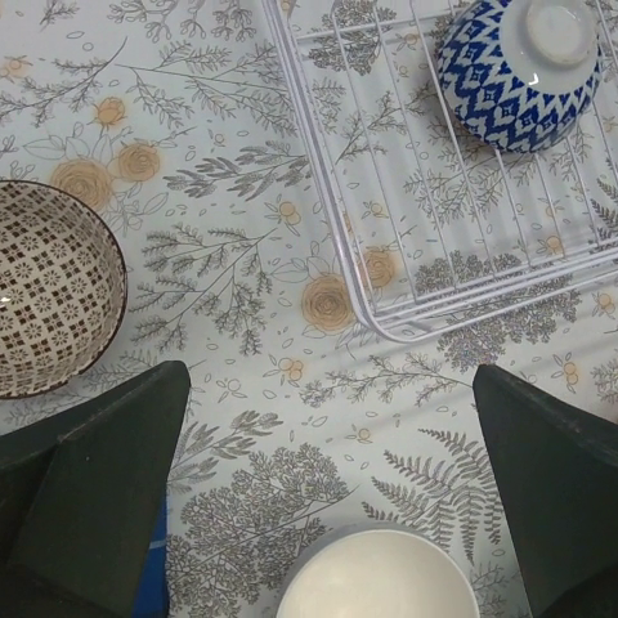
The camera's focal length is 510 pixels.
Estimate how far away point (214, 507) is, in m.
0.328
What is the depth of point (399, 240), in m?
0.362
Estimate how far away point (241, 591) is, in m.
0.326
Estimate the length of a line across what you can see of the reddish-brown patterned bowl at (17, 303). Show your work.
Physical span ~ 11.4 cm
Edge pixels: (29, 182), (29, 395)
Span in the image = 395 - 182 = 213 px
